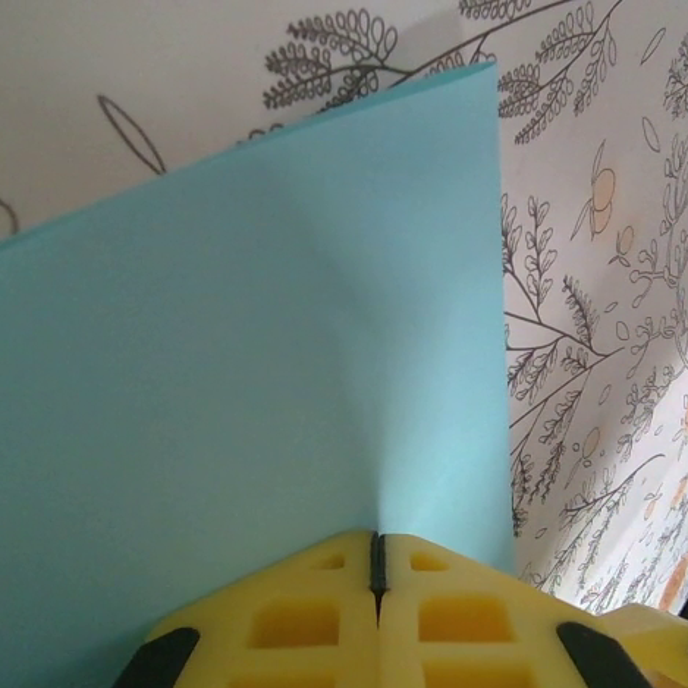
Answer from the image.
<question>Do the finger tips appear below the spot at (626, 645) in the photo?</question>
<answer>No.</answer>
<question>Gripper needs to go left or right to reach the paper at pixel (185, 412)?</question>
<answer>Easy: left.</answer>
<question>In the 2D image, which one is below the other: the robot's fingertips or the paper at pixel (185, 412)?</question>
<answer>The robot's fingertips appear below the paper at pixel (185, 412) in the 2D image.</answer>
